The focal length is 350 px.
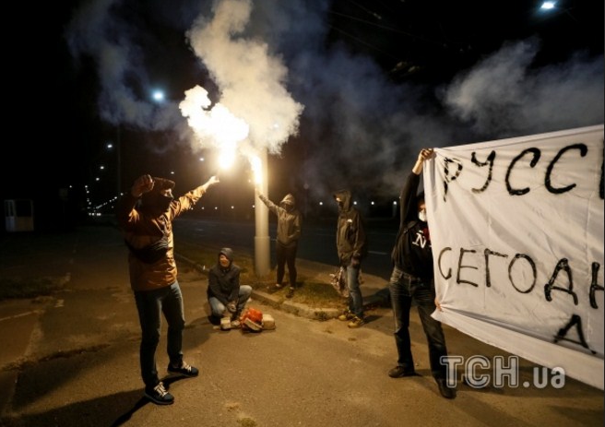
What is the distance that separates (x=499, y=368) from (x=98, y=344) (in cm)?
511

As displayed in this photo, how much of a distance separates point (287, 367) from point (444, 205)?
252 centimetres

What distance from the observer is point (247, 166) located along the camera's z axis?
790 centimetres

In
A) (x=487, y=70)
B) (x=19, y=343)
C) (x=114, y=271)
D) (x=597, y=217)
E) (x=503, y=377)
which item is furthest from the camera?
(x=114, y=271)

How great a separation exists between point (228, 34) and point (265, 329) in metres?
5.37

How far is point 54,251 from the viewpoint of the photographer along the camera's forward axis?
1453 centimetres

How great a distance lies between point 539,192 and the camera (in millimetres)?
2571

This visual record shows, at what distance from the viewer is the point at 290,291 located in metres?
6.79

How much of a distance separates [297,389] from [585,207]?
294cm

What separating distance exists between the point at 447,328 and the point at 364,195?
94.3 ft

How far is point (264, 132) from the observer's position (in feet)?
24.3

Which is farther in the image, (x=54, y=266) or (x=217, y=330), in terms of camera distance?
(x=54, y=266)

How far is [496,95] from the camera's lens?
5.99m

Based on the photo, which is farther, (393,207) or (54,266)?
(393,207)

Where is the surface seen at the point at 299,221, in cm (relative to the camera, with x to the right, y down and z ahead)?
(-6, 16, 698)

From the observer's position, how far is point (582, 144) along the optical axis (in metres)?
2.35

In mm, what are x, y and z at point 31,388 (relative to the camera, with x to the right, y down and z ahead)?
(-2824, 1827, 3674)

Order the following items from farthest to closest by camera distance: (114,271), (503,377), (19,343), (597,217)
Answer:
(114,271), (19,343), (503,377), (597,217)

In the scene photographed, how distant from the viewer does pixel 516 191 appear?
8.93 ft

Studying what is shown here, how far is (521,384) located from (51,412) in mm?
4627

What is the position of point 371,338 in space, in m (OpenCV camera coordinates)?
(0.95, 1.74, 4.90)

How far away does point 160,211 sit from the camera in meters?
3.54

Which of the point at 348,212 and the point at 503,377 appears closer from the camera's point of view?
the point at 503,377
